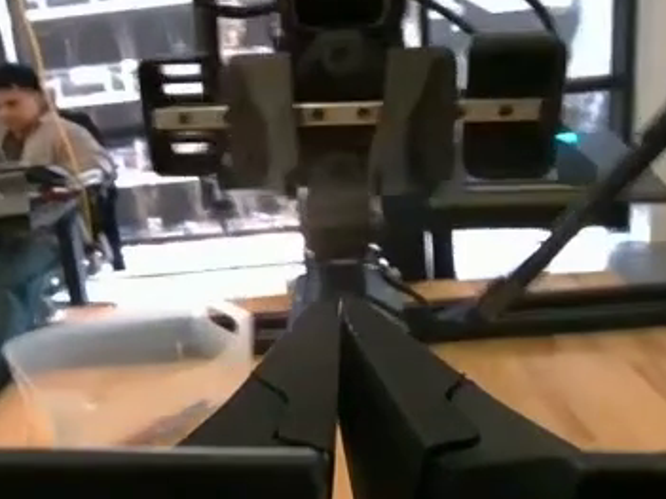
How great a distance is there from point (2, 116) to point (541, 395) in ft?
7.741

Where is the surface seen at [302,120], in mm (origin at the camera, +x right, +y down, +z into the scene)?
(-14, -57, 269)

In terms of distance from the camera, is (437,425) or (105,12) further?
(105,12)

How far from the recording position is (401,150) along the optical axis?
255 millimetres

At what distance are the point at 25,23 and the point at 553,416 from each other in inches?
127.51

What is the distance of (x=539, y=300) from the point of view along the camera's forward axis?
27.51 inches

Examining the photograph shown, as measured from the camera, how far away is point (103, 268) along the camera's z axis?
2709mm

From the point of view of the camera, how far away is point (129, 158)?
3188 mm

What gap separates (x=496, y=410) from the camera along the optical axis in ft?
0.228

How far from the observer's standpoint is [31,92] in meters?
2.322

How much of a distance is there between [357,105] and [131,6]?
3.130 metres

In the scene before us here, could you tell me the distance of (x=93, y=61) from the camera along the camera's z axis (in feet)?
9.992

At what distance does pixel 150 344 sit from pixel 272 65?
455 millimetres

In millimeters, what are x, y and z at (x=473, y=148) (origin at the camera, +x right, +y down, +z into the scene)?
(62, -45, 279)

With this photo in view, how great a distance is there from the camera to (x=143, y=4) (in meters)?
2.985

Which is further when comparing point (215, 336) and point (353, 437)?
point (215, 336)

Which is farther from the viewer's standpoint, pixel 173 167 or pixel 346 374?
pixel 173 167
